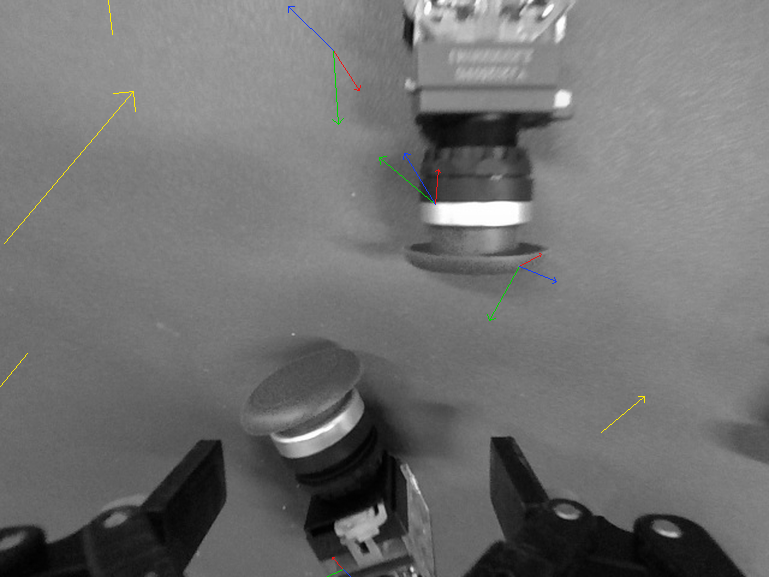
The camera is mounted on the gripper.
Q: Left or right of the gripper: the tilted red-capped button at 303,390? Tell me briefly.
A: Relative to the gripper, the tilted red-capped button at 303,390 is on the left.
